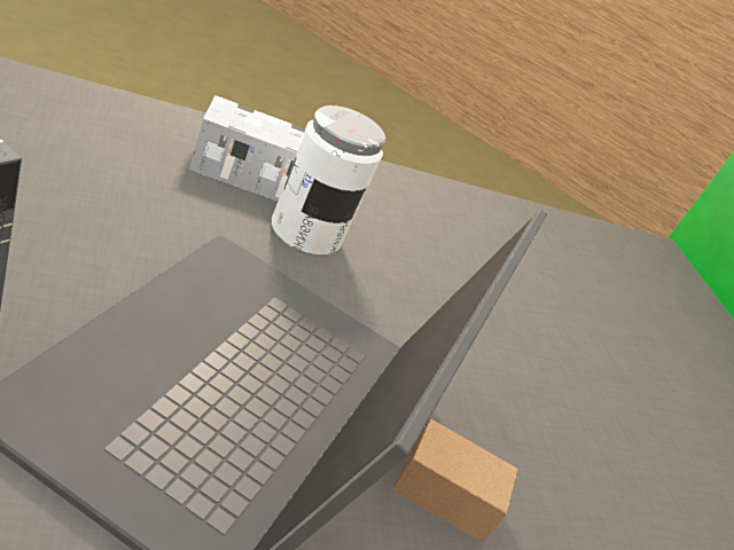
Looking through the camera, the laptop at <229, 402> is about 65.0 cm away.
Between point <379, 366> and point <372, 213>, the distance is 30.8 cm.
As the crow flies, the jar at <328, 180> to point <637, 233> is 69.1 cm.
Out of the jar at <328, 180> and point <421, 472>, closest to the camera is point <421, 472>.
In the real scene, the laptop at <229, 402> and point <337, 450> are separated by 12.7 cm, point to point.
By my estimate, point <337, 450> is 56.9 cm from the camera.
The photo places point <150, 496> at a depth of 55.2 cm.
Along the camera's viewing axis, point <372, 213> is 101.9 cm out.
